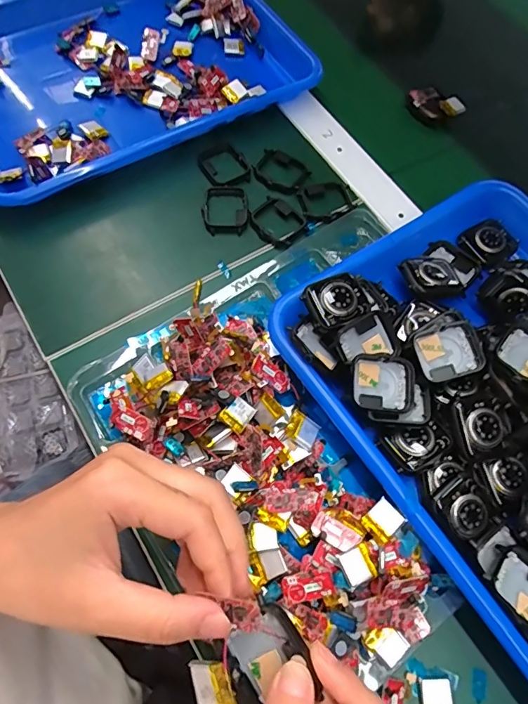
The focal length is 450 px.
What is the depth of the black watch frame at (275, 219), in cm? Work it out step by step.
Edge pixels: (260, 204), (294, 242)
Physical span ≈ 4.2 cm
Span in pixels = √((294 − 260)² + (242 − 204)²) = 51 px
Depth = focal length × physical span ÷ span in pixels = 450 × 4.2 ÷ 51 = 37.1 cm
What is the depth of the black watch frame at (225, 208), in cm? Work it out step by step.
Edge pixels: (225, 186), (225, 235)
Physical span ≈ 4.0 cm
Span in pixels = 235 − 186 = 49 px
Depth = focal length × physical span ÷ span in pixels = 450 × 4.0 ÷ 49 = 36.7 cm
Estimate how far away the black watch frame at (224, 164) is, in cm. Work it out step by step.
Edge pixels: (198, 166), (250, 166)
Physical span ≈ 4.7 cm
Span in pixels = 250 − 198 = 52 px
Depth = focal length × physical span ÷ span in pixels = 450 × 4.7 ÷ 52 = 40.7 cm
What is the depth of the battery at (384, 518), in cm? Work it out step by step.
Edge pixels: (396, 509), (370, 535)
Physical span ≈ 2.2 cm
Span in pixels = √((396 − 370)² + (535 − 509)²) = 37 px
Depth = focal length × physical span ÷ span in pixels = 450 × 2.2 ÷ 37 = 26.8 cm
